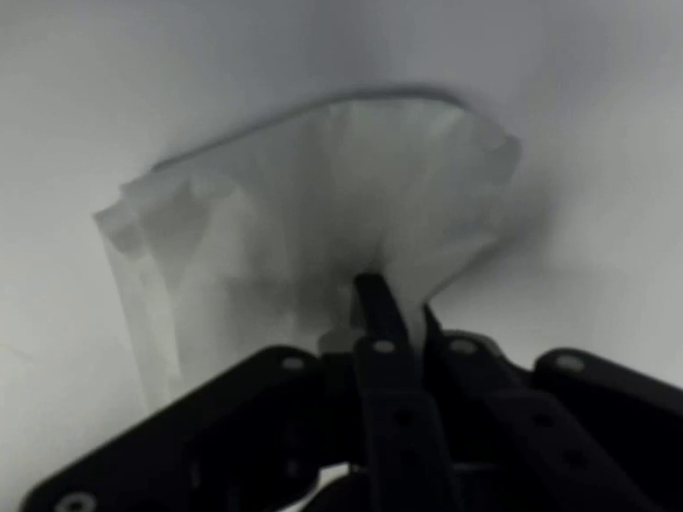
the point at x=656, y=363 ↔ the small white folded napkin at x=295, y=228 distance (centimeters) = 10.9
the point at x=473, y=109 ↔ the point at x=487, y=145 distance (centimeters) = 1.0
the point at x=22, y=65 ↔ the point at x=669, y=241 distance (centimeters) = 17.4
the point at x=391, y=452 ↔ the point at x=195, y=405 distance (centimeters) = 3.4
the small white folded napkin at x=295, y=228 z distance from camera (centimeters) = 16.7
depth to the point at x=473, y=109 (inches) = 6.7
